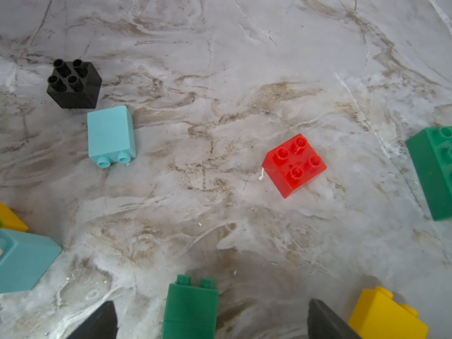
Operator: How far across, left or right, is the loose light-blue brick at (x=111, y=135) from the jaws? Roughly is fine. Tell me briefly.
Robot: 8 cm to the left, approximately.
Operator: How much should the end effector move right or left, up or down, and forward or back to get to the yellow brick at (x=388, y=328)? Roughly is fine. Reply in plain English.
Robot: To get to the yellow brick at (x=388, y=328): 10 cm to the right, 4 cm down and 2 cm forward.
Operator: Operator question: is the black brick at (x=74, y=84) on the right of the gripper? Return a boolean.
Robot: False
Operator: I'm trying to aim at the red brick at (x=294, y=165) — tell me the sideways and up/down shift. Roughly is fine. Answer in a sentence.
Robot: That's 6 cm to the right and 3 cm up.
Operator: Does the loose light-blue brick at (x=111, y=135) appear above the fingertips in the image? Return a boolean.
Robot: True.
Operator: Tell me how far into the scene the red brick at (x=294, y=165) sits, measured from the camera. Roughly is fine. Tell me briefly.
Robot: Close to 16 cm.
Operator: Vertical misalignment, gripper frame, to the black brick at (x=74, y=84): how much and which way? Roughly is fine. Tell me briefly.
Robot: Looks like 8 cm up.
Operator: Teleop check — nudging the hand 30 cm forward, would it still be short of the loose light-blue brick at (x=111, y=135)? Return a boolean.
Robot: False
